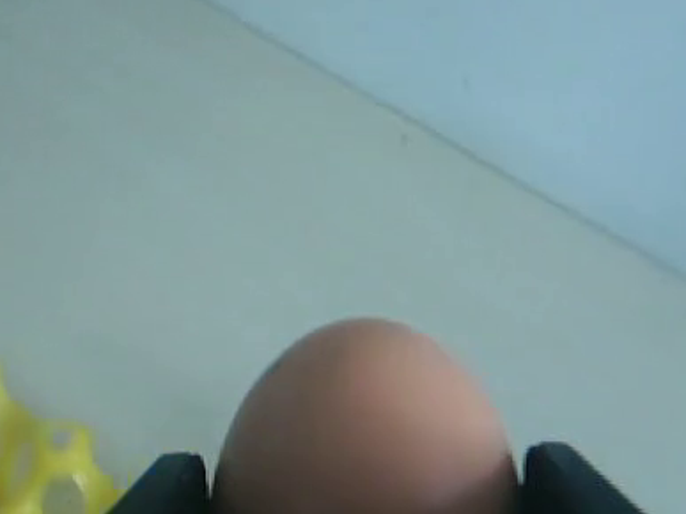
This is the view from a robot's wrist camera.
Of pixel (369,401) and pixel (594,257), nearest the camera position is pixel (369,401).
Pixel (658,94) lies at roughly 39 cm from the camera.
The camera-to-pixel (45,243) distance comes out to 42 cm.
